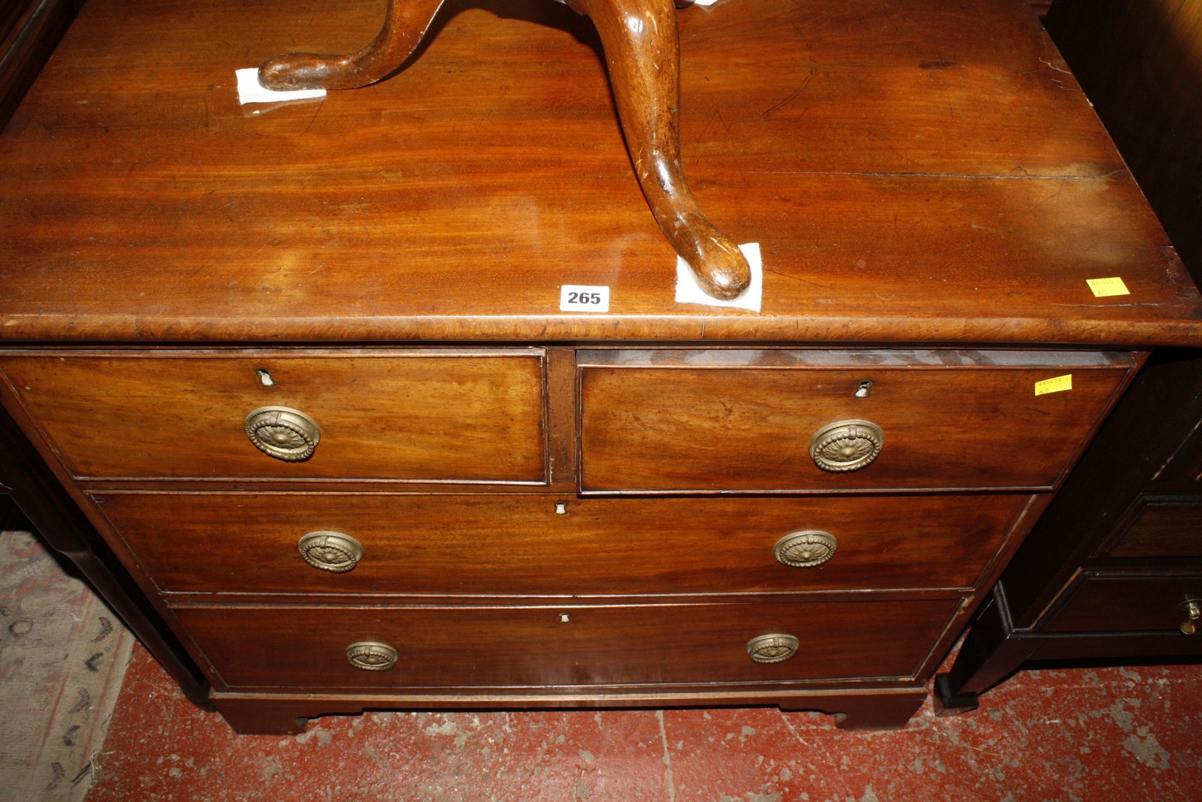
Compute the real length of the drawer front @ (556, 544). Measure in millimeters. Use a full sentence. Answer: The estimated length of the drawer front @ (556, 544) is 852 mm.
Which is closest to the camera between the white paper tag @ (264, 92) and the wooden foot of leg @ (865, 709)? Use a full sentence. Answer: Of the white paper tag @ (264, 92) and the wooden foot of leg @ (865, 709), the camera is closer to the white paper tag.
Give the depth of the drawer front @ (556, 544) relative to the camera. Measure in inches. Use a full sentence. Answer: The drawer front @ (556, 544) appears at a camera distance of 45.1 in.
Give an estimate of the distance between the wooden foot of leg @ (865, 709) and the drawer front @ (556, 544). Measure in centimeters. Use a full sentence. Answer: distance from the wooden foot of leg @ (865, 709) to the drawer front @ (556, 544) is roughly 51.2 cm
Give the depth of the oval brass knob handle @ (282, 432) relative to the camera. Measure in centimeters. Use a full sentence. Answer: The camera is separated from the oval brass knob handle @ (282, 432) by 100.4 cm.
